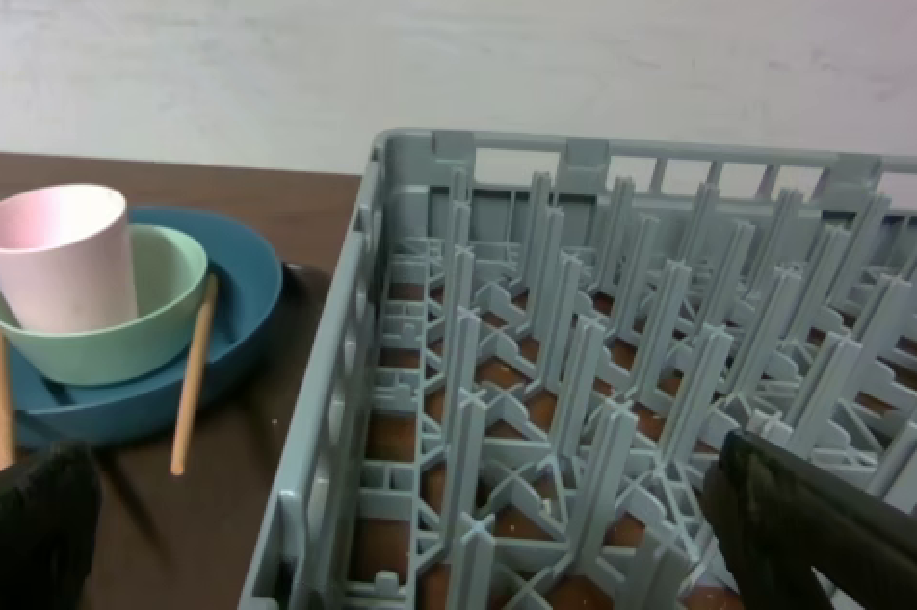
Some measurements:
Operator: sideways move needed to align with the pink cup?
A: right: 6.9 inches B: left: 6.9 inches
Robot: B: left: 6.9 inches
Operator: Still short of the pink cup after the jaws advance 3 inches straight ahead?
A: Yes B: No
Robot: A: Yes
